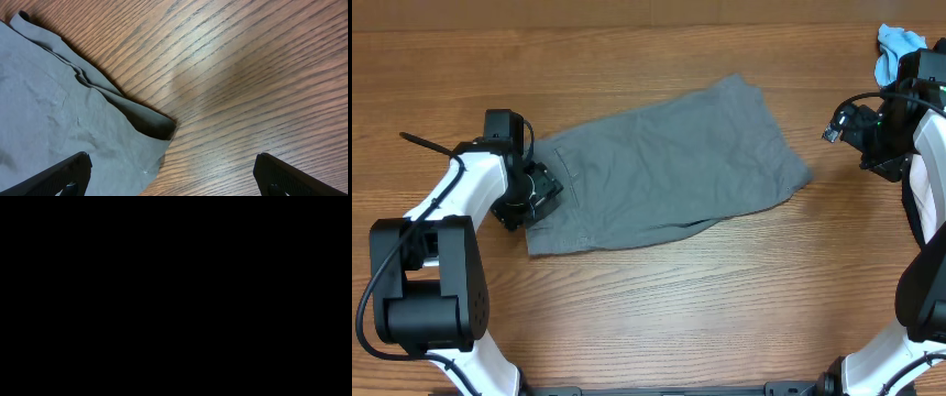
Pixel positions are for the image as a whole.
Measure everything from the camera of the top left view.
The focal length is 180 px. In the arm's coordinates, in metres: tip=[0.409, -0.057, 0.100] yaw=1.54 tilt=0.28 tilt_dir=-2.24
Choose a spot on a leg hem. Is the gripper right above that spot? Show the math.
Leg hem: at (147, 122)
Where the gripper would land: (194, 104)
Error right in the image ≈ -0.055 m
Error up in the image ≈ -0.028 m
Image right, in the arm's axes = (cos(yaw), sin(yaw)) = (cos(1.54), sin(1.54)) = (0.031, 1.000)
Image up, in the arm's axes = (-sin(yaw), cos(yaw)) = (-1.000, 0.031)
Move = error right * image right + error up * image up = -0.055 * (0.031, 1.000) + (-0.028) * (-1.000, 0.031) = (0.026, -0.056) m
Goal = tip + move = (0.409, -0.057) + (0.026, -0.056) = (0.435, -0.113) m
Length of the move = sqrt(0.026^2 + (-0.056)^2) = 0.062 m
Lined up (within 0.02 m)? 0.062 >= 0.02, so no
